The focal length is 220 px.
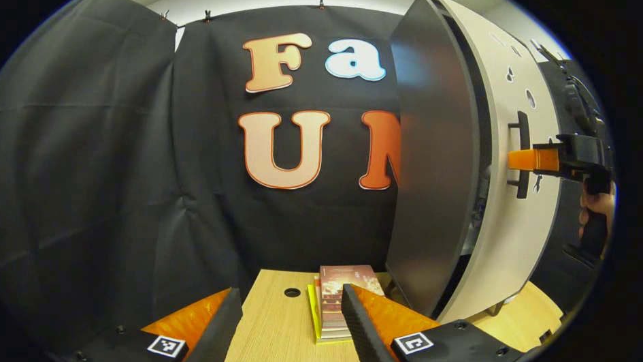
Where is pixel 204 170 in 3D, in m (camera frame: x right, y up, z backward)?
(-0.444, 0.049, -0.757)

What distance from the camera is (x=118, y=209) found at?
440mm

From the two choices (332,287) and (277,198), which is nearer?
(332,287)

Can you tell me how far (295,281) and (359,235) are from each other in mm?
311

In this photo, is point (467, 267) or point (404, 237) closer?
point (467, 267)

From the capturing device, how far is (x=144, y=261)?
0.508 meters

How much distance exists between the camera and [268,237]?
82.7 cm

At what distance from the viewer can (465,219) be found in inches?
12.02

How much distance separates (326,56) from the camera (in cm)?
74.7

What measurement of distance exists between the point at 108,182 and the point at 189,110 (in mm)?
423

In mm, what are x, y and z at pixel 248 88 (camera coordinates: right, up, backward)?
(-266, 405, -736)

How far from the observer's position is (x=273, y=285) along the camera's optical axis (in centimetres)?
69.3

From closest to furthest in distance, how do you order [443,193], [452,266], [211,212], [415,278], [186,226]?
[452,266]
[443,193]
[415,278]
[186,226]
[211,212]

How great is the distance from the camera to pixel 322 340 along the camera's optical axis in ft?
1.356

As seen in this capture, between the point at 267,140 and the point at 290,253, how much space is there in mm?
504

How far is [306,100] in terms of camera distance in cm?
75.3

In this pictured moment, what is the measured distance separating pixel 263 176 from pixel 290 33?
2.310 feet

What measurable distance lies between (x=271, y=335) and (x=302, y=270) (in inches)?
16.26

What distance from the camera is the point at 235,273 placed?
867mm

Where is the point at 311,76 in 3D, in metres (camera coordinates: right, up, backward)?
(-0.024, 0.453, -0.751)

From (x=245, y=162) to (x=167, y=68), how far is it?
553 mm

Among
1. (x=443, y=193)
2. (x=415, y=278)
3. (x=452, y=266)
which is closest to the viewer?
(x=452, y=266)

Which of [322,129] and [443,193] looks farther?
[322,129]
